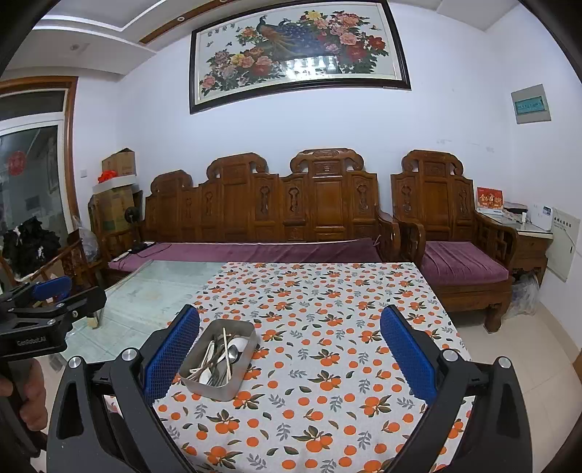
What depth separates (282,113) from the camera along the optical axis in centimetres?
146.8

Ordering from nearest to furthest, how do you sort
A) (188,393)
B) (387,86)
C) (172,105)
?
1. (188,393)
2. (387,86)
3. (172,105)

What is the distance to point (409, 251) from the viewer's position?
1.03 m

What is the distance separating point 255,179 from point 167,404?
154.2cm

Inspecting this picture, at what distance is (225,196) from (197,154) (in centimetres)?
48.7

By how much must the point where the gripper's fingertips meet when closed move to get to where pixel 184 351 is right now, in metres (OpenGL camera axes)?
(-0.053, -0.015, 0.037)

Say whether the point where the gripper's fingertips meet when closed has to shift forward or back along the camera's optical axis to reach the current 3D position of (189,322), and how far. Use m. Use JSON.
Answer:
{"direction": "back", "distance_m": 0.028}

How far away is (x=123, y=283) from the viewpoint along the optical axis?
860 millimetres

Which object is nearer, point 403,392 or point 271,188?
point 403,392

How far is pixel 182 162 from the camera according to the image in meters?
1.76

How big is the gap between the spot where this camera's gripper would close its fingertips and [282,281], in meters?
0.70

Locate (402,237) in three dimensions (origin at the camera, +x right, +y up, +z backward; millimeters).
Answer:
(610, 45, -1105)

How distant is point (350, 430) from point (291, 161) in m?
1.58

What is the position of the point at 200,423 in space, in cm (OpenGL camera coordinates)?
(-16.7, -33.2, -29.6)

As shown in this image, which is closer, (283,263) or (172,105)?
(283,263)

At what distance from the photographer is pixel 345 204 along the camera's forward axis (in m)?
1.50

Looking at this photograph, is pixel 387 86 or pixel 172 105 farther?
pixel 172 105

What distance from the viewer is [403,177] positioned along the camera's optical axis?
1385 millimetres

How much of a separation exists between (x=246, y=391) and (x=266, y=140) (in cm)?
160.8

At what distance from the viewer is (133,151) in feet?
6.00

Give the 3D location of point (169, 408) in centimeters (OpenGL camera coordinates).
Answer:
(-24.4, -33.1, -31.8)

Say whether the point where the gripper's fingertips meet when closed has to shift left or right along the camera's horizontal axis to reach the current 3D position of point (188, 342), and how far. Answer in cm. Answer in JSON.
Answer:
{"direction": "left", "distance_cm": 5.2}

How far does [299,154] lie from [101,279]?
2.06 meters

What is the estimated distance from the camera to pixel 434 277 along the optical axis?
90.6 cm

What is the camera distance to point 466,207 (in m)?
1.26

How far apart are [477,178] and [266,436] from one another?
1957mm

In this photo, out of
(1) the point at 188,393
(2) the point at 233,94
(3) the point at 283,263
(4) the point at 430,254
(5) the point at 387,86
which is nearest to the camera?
(1) the point at 188,393
